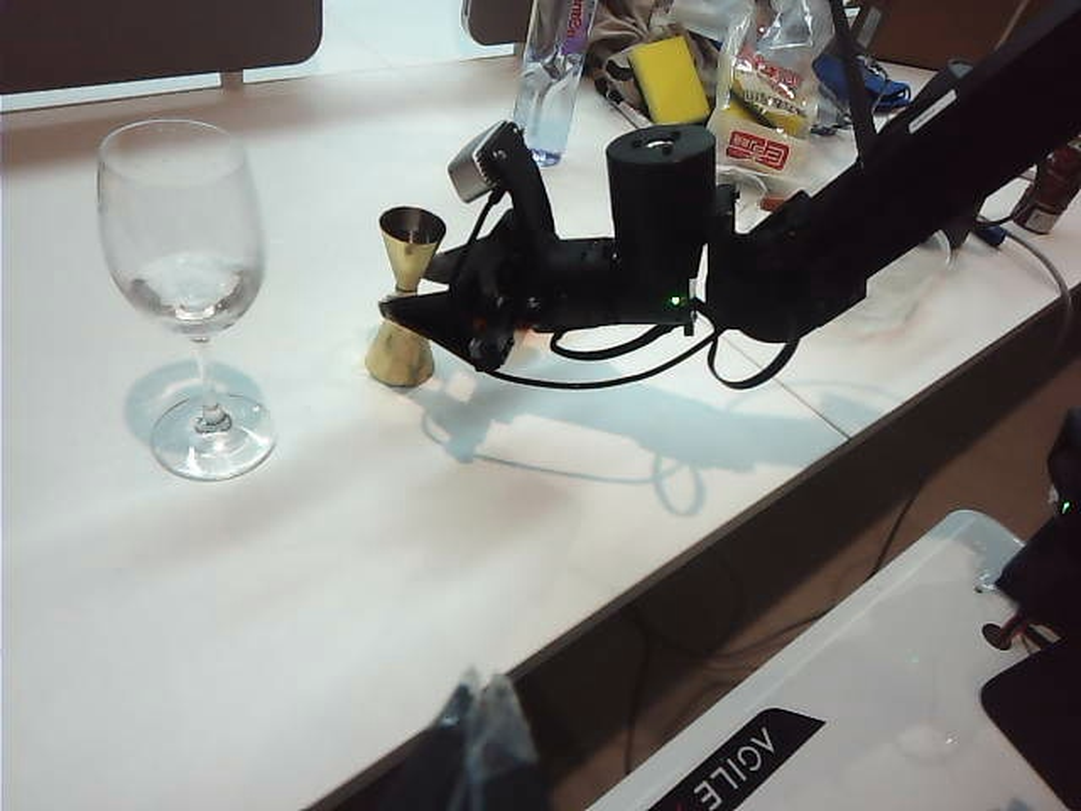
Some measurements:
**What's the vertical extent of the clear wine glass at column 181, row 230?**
roughly 19.8 cm

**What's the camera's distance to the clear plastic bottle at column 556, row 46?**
roughly 76.0 cm

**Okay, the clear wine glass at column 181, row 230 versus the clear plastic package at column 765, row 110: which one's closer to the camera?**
the clear wine glass

